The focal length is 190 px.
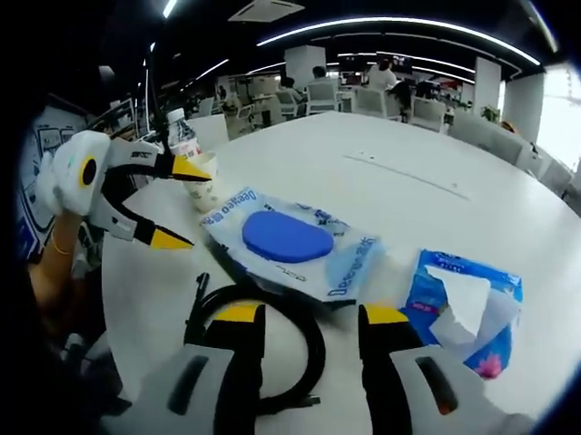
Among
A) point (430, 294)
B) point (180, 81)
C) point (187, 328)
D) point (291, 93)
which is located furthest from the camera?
point (180, 81)

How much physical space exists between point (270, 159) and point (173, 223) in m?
0.258

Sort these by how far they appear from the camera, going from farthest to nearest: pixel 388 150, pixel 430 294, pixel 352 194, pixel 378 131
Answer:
1. pixel 378 131
2. pixel 388 150
3. pixel 352 194
4. pixel 430 294

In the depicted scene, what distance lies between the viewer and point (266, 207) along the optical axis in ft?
0.886

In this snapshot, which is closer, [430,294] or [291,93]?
[430,294]

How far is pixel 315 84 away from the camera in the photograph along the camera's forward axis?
7.241 ft

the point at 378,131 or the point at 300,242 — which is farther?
the point at 378,131

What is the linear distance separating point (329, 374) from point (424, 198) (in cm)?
29.3

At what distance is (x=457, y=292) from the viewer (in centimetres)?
9.4

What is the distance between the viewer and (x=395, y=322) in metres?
0.079

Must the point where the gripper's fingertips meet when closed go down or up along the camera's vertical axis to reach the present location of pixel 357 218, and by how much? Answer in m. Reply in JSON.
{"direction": "up", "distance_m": 0.057}

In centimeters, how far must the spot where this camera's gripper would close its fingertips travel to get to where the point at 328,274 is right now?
4.9

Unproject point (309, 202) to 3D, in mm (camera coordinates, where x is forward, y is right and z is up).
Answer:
(288, 6, 26)

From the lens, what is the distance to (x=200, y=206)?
28.6cm

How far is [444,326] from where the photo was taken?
3.52 inches

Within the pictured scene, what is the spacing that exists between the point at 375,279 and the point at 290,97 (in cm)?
310.0

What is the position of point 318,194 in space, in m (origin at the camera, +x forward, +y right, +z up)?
(0.303, 0.021, 0.041)

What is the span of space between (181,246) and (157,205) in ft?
0.857

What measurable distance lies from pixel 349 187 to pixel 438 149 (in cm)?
41.5

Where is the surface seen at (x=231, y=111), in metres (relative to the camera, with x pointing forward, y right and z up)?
(3.576, -1.624, 2.415)

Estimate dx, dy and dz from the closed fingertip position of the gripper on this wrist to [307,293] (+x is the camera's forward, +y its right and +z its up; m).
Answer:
(0.029, -0.009, -0.007)

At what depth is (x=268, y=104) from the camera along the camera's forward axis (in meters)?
3.394

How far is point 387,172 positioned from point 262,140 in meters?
0.418

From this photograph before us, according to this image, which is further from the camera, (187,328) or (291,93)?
(291,93)

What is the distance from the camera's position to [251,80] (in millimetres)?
3932

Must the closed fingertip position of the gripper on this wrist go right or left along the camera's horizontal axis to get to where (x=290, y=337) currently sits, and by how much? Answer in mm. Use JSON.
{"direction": "left", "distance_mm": 24}

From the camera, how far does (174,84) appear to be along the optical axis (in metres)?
3.200
